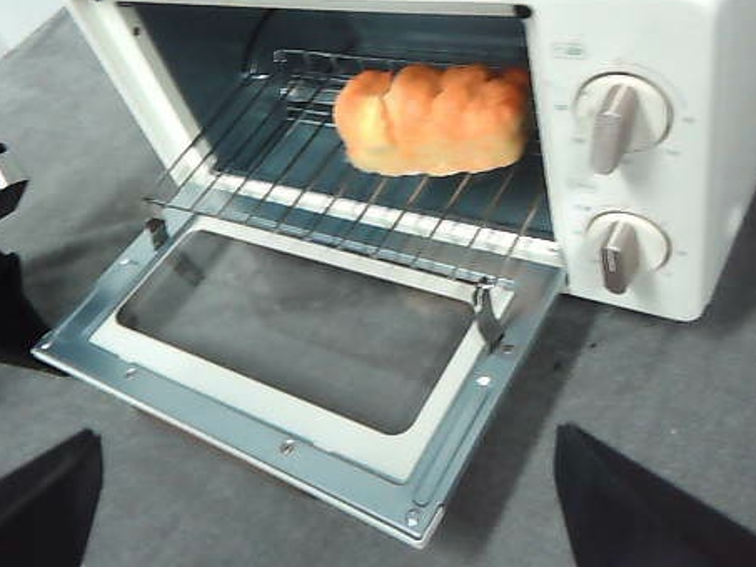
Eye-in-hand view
The gripper is lined up with the bread @ column 423, row 119 once it moves five centimetres right and zero centimetres up.
Distance from the claw tips to the oven @ column 316, row 314 is estimated at thirty-six centimetres.
